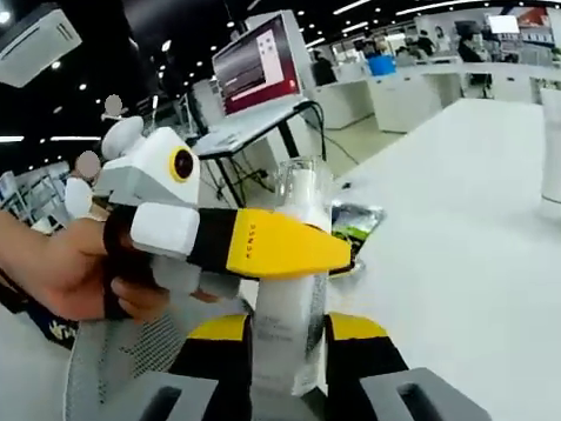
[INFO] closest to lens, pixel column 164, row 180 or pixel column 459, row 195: pixel column 164, row 180
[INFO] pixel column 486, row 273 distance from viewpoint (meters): 0.208
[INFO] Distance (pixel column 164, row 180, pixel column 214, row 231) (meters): 0.078
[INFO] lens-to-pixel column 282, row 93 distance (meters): 0.569
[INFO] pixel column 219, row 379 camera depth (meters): 0.061
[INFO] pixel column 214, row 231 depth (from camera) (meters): 0.101
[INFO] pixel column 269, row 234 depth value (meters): 0.094
